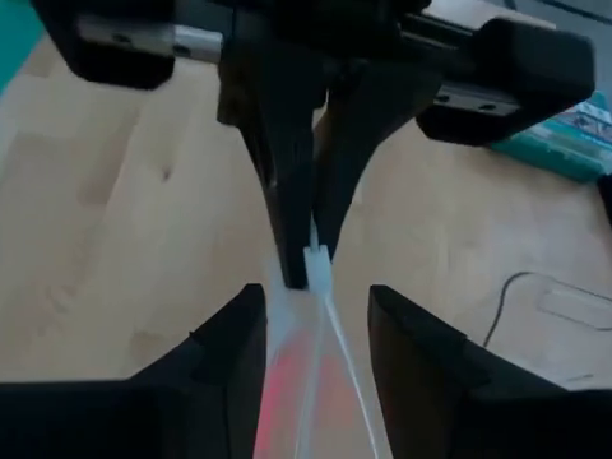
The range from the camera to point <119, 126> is 347 mm.
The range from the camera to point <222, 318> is 81 mm.
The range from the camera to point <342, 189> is 141 mm.
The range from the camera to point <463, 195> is 435 mm.
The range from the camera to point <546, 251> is 434 mm.
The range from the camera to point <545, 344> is 381 mm.
